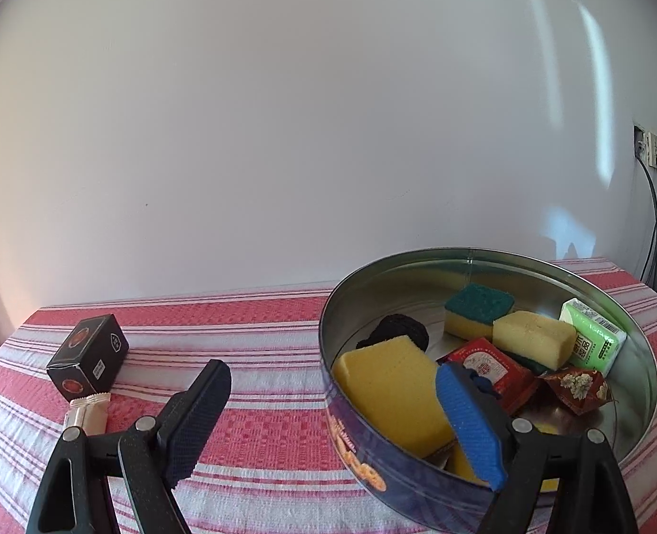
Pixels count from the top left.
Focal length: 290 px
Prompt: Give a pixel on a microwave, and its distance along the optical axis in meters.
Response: Microwave not found.

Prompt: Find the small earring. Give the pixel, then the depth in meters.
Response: Small earring not found.

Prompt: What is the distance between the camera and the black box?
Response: 0.185 metres.

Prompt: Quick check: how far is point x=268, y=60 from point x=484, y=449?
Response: 0.379 metres.

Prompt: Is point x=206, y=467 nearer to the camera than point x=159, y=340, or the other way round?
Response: Point x=206, y=467.

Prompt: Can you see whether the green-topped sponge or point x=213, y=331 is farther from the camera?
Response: Point x=213, y=331.

